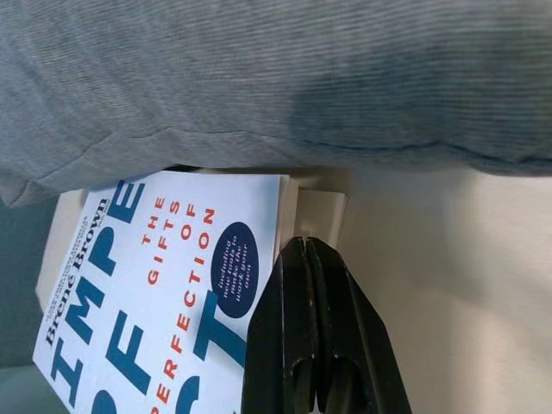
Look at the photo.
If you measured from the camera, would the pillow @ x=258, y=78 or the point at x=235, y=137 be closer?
The pillow @ x=258, y=78.
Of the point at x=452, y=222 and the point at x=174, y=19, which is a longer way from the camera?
The point at x=452, y=222.
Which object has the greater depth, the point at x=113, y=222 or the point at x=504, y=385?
The point at x=113, y=222.
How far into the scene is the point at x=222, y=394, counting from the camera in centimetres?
11.1 cm.
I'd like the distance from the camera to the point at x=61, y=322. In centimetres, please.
20.5 cm.
